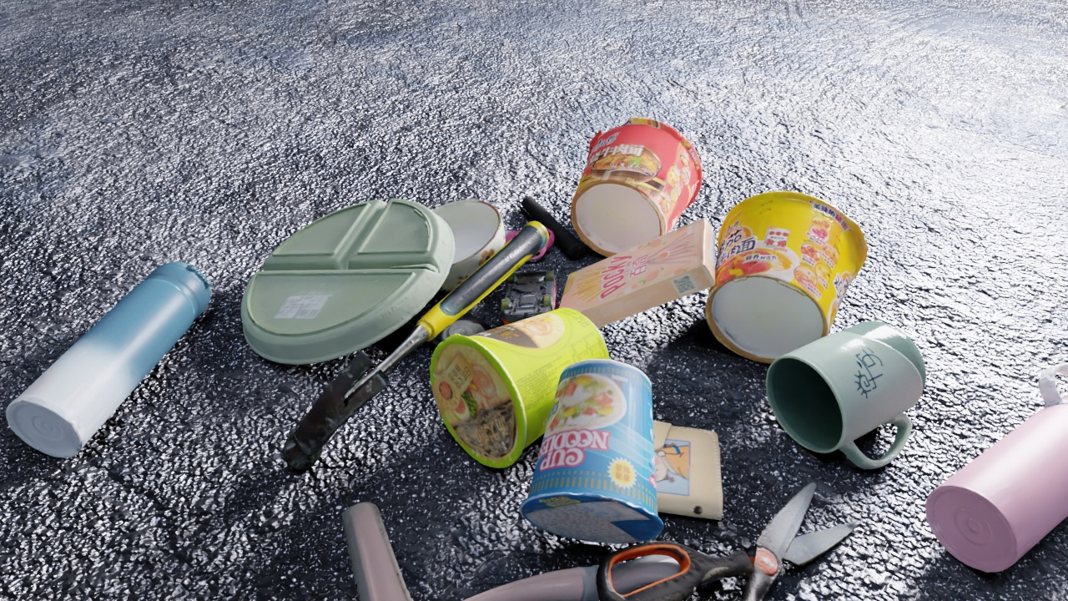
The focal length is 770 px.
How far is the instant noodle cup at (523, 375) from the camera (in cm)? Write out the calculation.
Edge pixels: (456, 442), (584, 314)
Real size across the view ≈ 15.0 cm
Apparent size = sqrt((584 - 456)^2 + (442 - 314)^2) = 181 px
Depth = focal length * real size / apparent size = 770 * 15.0 / 181 = 63.8 cm
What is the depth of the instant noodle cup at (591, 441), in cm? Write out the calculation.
Edge pixels: (591, 359), (591, 541)
Real size across the view ≈ 13.1 cm
Apparent size = 541 - 359 = 182 px
Depth = focal length * real size / apparent size = 770 * 13.1 / 182 = 55.4 cm
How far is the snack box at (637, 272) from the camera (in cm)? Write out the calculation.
Edge pixels: (559, 308), (713, 244)
Real size across the view ≈ 16.1 cm
Apparent size = sqrt((713 - 559)^2 + (308 - 244)^2) = 167 px
Depth = focal length * real size / apparent size = 770 * 16.1 / 167 = 74.2 cm
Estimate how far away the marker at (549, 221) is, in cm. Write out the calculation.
Edge pixels: (521, 201), (583, 257)
Real size across the view ≈ 9.8 cm
Apparent size = sqrt((583 - 521)^2 + (257 - 201)^2) = 84 px
Depth = focal length * real size / apparent size = 770 * 9.8 / 84 = 89.8 cm
